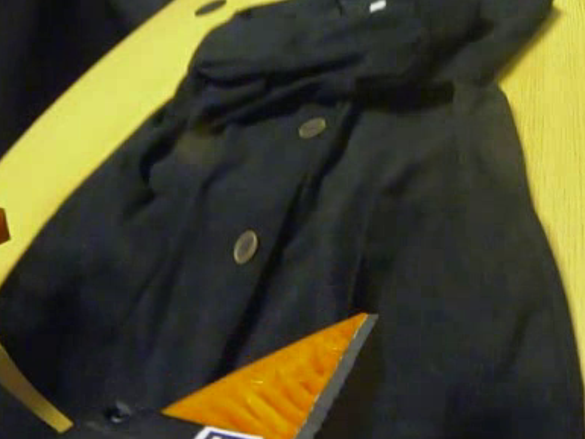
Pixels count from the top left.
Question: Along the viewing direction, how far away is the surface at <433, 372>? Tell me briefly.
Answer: 8.6 inches or so.

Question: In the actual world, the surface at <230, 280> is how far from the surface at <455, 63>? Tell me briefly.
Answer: Close to 9.1 inches.

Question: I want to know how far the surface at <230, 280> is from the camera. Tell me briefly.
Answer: Looks like 11.5 inches.

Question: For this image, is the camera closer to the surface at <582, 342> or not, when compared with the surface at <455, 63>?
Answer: yep

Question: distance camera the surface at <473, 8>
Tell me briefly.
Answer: About 13.7 inches.

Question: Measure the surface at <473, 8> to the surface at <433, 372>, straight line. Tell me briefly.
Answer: About 12.3 inches apart.

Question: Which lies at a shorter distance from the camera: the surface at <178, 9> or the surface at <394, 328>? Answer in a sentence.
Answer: That would be the surface at <394, 328>.

